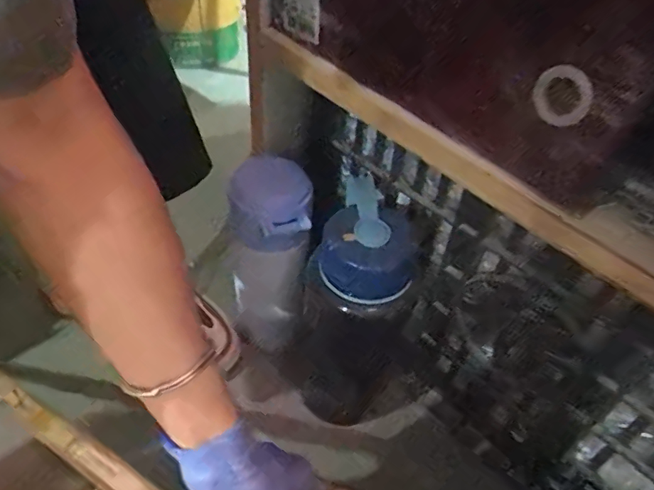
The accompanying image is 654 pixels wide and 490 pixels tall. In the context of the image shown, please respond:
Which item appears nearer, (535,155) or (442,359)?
(535,155)

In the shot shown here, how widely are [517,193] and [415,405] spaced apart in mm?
308

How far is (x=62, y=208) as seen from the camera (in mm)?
235

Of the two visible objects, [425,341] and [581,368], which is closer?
[581,368]

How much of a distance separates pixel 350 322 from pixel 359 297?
0.527ft

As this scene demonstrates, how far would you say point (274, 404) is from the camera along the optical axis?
1.627 ft

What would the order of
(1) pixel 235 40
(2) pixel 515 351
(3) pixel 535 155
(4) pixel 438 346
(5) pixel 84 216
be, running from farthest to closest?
(1) pixel 235 40 > (4) pixel 438 346 > (2) pixel 515 351 > (3) pixel 535 155 > (5) pixel 84 216

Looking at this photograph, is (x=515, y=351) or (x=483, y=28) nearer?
(x=483, y=28)

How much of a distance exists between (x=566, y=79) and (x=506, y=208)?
0.073m

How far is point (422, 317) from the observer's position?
1.518ft

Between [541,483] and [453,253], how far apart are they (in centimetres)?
23.5

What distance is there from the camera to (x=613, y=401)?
357 mm

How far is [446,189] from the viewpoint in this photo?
0.376m

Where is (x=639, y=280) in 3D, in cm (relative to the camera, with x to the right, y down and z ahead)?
(14.5, 1.6, 23.3)

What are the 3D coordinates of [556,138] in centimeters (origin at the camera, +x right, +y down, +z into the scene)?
(11.2, -5.2, 24.5)

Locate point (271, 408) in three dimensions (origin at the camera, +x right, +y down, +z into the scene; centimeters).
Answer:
(-5.4, 16.1, 49.4)

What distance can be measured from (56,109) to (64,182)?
0.108 feet

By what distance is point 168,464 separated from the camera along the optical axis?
18.28 inches

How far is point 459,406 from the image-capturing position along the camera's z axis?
485mm

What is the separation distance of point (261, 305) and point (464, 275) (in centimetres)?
19.4

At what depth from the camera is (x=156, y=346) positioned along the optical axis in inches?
10.83

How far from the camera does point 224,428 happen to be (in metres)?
0.306

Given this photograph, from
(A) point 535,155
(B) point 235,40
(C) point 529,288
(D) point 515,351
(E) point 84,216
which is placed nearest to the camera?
(E) point 84,216
